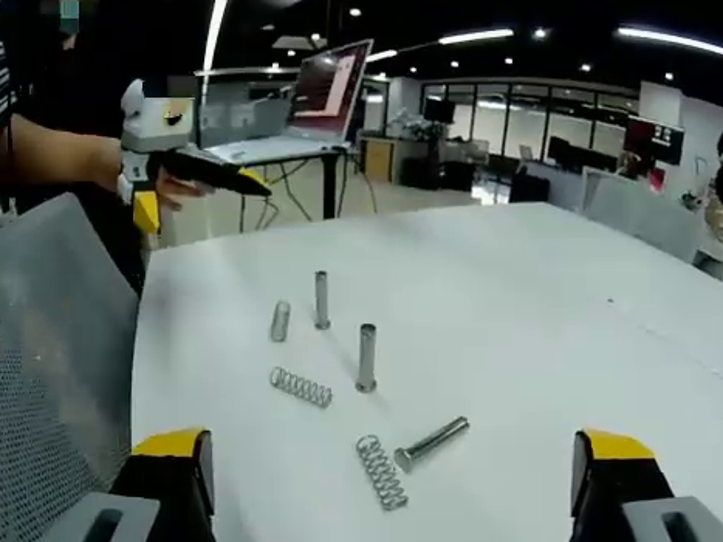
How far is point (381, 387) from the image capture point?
0.255 m

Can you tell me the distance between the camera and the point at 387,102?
5.206 meters

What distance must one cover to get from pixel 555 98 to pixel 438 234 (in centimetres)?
517.9

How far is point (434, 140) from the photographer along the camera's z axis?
4.676 m

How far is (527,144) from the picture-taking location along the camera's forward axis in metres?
4.528

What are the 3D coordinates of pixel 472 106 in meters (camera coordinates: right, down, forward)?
(1.857, -2.874, 4.915)

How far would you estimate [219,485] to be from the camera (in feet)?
0.530

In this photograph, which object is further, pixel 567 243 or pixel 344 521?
pixel 567 243

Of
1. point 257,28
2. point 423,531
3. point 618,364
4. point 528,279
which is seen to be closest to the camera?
point 423,531

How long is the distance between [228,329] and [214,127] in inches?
216.67

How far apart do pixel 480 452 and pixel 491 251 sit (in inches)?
17.07

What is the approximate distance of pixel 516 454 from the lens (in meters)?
0.187

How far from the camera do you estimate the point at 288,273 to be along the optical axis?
0.445 meters

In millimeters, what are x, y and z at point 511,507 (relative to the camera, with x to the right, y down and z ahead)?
(92, 146, 149)

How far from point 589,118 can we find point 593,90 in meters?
0.494

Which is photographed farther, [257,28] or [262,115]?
[262,115]

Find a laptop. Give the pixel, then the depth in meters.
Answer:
(324, 95), 0.721 meters

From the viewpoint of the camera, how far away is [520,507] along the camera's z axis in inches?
5.81
